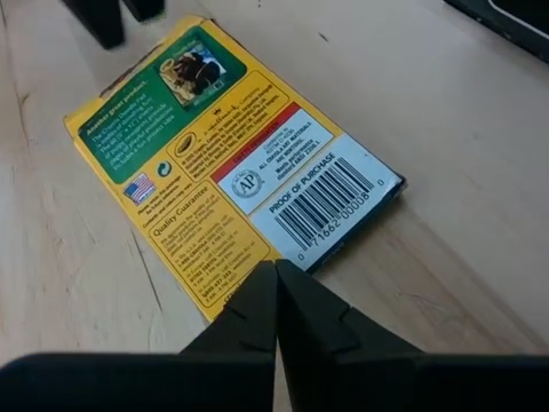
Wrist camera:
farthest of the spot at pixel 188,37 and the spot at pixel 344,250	spot at pixel 188,37
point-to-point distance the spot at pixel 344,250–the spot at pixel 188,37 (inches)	4
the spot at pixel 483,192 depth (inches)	4
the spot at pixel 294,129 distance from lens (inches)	5
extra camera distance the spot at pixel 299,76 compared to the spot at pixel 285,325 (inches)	2
